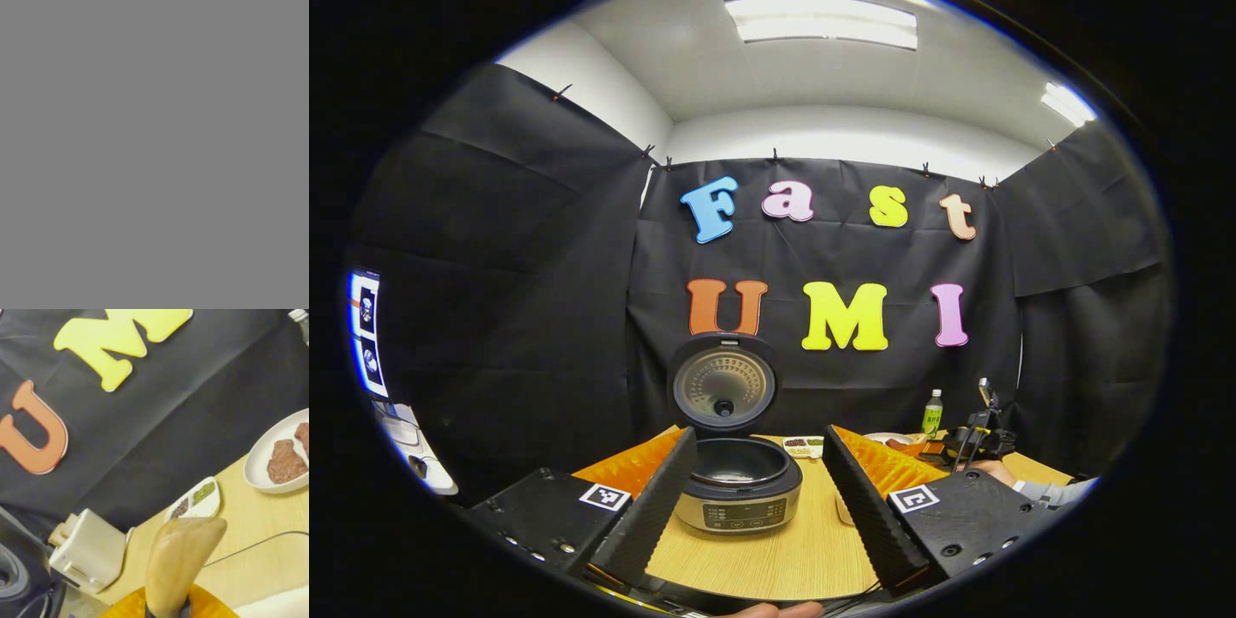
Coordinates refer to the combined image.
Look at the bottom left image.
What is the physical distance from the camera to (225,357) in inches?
21.80

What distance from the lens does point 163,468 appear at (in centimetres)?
72.6

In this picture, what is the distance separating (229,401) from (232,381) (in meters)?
0.059

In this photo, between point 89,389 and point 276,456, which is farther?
point 89,389

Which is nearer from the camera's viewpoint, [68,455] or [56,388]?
[56,388]

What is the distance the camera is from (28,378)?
0.693m

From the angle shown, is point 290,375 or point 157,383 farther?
point 157,383

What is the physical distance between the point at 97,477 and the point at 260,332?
65.8 cm

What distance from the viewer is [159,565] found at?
94 millimetres

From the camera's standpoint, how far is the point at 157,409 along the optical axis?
0.664m

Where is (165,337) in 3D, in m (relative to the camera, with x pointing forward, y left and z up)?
(0.570, -0.025, 0.361)

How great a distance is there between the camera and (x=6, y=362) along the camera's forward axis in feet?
2.223

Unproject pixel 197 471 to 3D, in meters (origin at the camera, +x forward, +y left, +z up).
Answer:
(0.708, -0.119, -0.023)

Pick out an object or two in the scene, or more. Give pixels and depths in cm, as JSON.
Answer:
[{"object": "small dish", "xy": [198, 497], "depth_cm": 57.1}, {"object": "white box", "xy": [88, 547], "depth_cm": 51.2}, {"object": "white plate", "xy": [259, 469], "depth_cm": 47.3}, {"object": "wooden spoon", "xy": [179, 551], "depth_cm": 9.3}]

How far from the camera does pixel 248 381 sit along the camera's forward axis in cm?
56.5

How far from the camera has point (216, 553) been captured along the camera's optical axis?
0.397 m

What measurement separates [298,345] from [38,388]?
73.6cm

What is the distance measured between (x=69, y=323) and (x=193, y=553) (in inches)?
29.97
